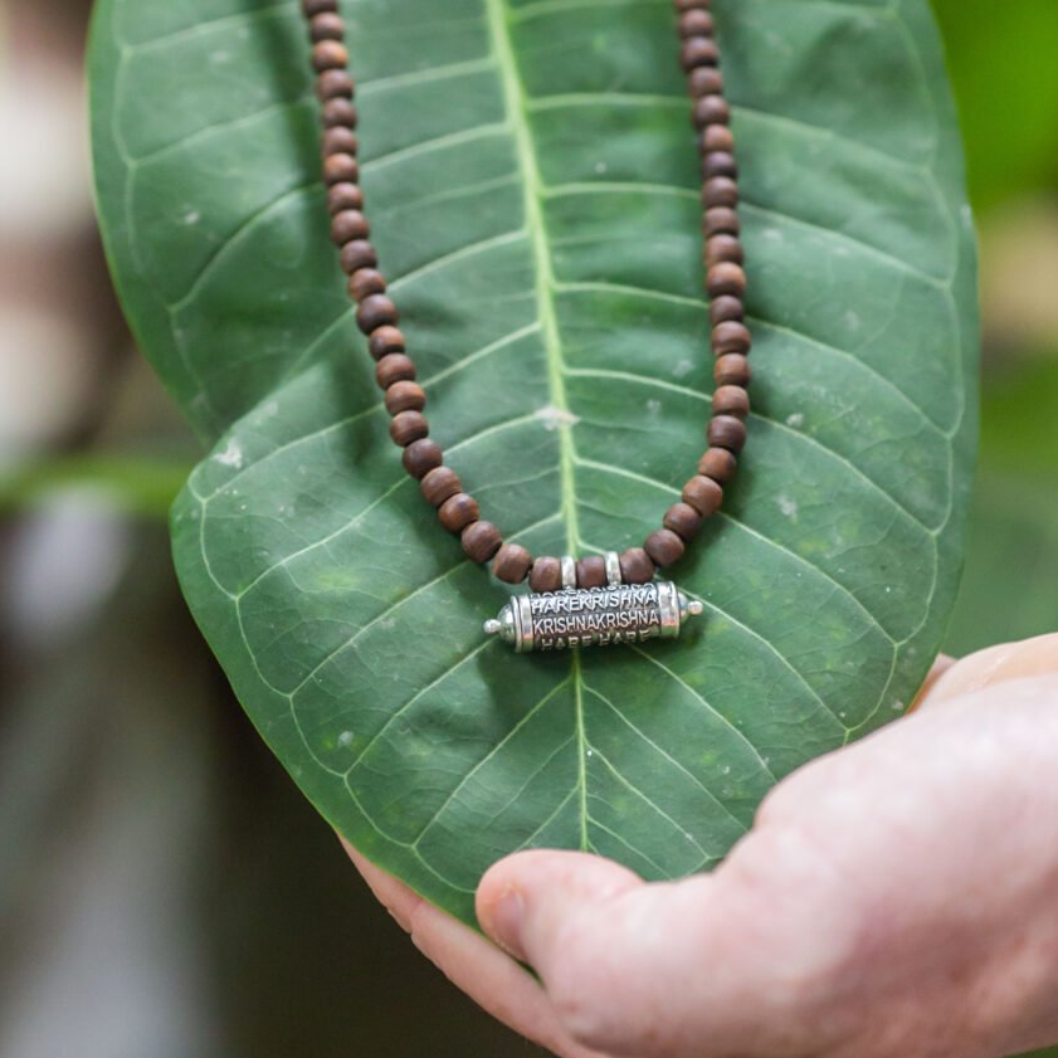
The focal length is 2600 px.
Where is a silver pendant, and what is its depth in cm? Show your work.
Pixel: (594, 612)
Edges: (486, 623), (698, 603)
Span in the image = √((698 − 486)² + (623 − 603)²) = 213 px
Actual span ≈ 3.5 cm
Distance = focal length × actual span / span in the image = 2600 × 3.5 / 213 = 42.7 cm
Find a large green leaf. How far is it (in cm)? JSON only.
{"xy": [523, 184], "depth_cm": 47.8}
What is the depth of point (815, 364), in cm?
45.9
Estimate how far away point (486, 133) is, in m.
0.48
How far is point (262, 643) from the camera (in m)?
0.43
